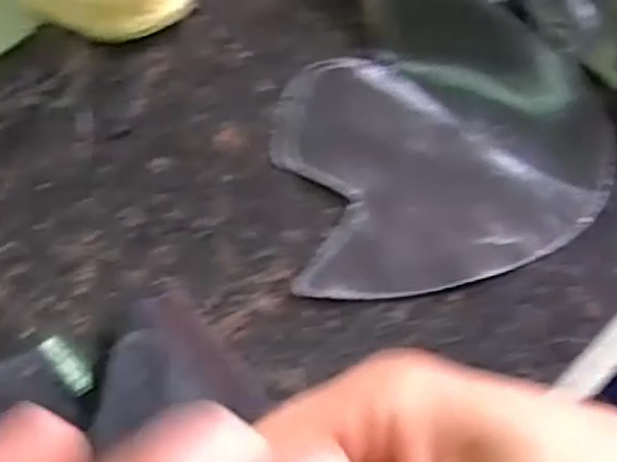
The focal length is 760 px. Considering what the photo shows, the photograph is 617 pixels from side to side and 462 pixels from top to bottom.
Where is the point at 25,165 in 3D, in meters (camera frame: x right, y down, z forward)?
(-0.157, -0.037, 0.432)

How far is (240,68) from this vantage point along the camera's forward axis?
449 mm

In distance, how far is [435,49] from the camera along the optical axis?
433 millimetres

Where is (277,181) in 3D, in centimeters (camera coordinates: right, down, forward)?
(-1.7, -2.7, 41.7)

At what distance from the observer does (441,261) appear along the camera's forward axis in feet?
1.291

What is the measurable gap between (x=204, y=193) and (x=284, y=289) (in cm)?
7.1

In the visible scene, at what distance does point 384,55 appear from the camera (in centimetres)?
43.5

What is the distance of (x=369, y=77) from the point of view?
433 mm

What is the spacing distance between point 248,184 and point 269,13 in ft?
0.378

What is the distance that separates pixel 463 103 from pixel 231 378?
0.196m

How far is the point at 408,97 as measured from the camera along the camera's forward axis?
1.391 feet

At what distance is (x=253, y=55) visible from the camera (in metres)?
0.451

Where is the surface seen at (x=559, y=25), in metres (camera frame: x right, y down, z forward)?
(0.138, -0.113, 0.412)

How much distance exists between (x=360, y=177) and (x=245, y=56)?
0.107m

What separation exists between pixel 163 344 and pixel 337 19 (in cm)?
21.7

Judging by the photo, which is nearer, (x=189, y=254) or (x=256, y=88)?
(x=189, y=254)

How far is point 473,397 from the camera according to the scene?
7.50 inches

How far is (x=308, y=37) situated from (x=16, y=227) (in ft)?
0.642

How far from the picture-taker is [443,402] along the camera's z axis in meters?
0.189
